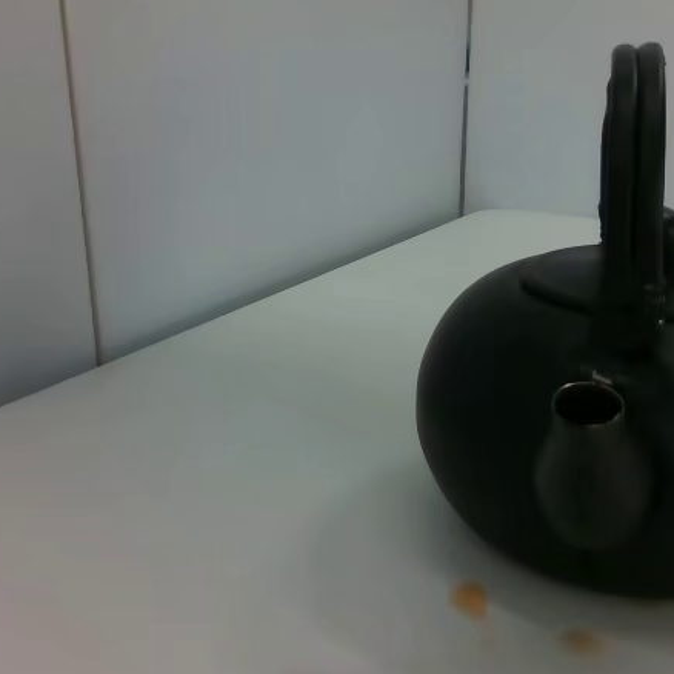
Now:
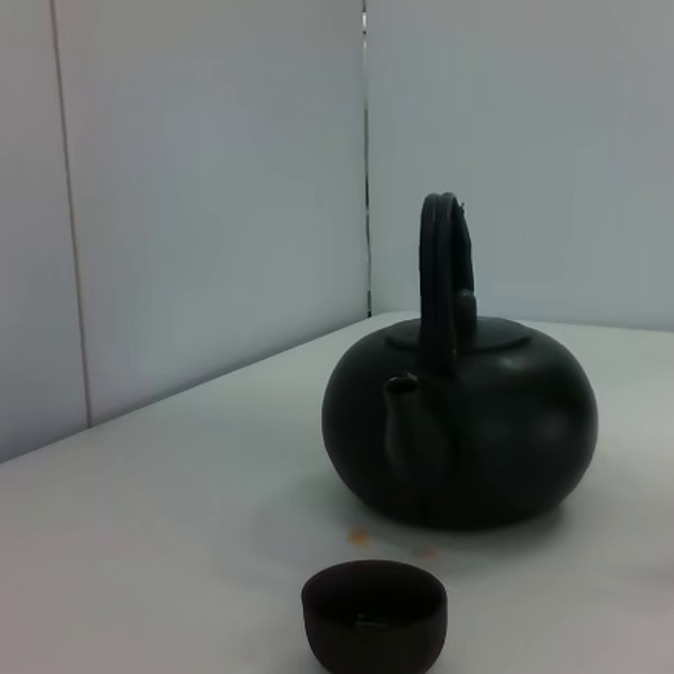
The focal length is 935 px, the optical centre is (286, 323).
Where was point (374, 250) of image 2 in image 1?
[470, 132]
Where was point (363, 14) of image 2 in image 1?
out of view
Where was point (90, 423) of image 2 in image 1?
[99, 359]
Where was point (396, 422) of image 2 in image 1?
[566, 459]
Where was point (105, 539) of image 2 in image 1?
[83, 573]
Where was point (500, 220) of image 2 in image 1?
hidden
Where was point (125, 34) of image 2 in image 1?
out of view
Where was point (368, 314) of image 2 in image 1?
[460, 212]
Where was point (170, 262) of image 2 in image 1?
[205, 146]
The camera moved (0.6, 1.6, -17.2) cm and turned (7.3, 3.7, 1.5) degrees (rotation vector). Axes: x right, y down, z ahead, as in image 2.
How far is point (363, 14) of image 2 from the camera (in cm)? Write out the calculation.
Match in image 1: out of view, so can't triangulate
Depth by eye ≈ 91.3 cm
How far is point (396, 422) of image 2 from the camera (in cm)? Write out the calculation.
Match in image 1: (566, 459)
Lens distortion: small
With the camera's turn undone = (566, 459) rotated by (-7.3, -3.7, -1.5) degrees = (513, 573)
Disparity in y = 573 - 422 = 151 px
Pixels from centre = 573 - 323 = 250 px
Depth = (focal length * move down - pixels from centre * move ahead) / disparity = (935 * 1.6 - 250 * (-17.2)) / 151 = (1496 - (-4300)) / 151 = 5796 / 151 = 38.4 cm
